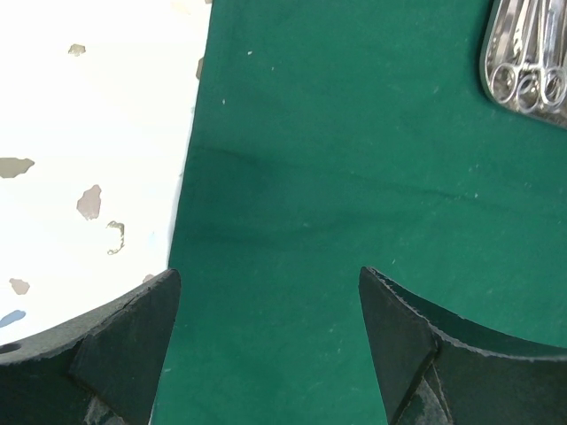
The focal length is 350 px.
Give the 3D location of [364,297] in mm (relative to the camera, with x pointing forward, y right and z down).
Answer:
(138, 30, 33)

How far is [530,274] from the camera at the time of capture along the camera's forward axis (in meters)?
0.319

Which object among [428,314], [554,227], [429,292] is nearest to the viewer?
[428,314]

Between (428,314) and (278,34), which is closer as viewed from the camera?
(428,314)

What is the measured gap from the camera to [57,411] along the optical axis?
67 mm

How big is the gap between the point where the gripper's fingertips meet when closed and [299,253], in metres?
0.089

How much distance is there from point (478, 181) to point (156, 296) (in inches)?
10.11

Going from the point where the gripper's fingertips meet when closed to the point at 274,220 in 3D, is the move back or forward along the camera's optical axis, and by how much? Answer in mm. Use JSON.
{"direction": "forward", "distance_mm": 76}

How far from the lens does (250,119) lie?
205 millimetres

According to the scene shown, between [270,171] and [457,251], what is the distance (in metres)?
0.174

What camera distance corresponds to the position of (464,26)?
0.240m

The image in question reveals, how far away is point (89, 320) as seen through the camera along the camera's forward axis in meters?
0.090

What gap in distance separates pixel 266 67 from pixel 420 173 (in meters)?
0.134

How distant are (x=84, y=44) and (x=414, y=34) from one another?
198 mm

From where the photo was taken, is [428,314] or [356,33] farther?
[356,33]

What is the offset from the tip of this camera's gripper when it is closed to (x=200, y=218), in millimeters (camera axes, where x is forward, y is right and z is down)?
(60, -45, -23)

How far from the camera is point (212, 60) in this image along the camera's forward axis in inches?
7.54

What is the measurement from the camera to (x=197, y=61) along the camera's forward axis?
0.191 meters

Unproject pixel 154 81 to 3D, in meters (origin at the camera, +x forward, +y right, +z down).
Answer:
(0.186, -0.073, -0.073)

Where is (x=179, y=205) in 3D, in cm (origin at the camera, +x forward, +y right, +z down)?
(20.3, -6.5, -0.6)

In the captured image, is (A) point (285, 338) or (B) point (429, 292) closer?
(A) point (285, 338)

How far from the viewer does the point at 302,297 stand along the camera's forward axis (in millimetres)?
244

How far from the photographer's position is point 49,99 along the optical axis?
0.564 feet

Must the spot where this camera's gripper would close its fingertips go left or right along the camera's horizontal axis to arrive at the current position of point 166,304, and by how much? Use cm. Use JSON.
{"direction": "left", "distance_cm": 3.8}

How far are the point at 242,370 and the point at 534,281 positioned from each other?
0.282 meters

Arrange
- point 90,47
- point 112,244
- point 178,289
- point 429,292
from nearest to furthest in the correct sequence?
point 178,289, point 90,47, point 112,244, point 429,292

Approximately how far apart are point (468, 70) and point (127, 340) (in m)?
0.272
